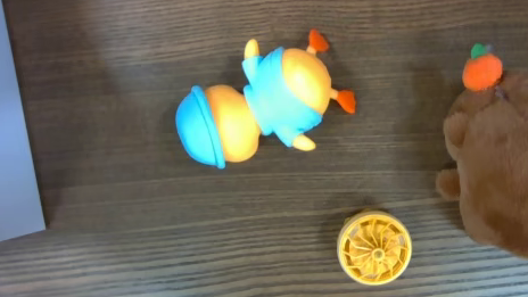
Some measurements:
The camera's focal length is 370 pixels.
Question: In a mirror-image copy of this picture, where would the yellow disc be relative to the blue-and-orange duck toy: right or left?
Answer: left

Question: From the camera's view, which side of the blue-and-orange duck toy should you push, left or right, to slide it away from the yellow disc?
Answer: right

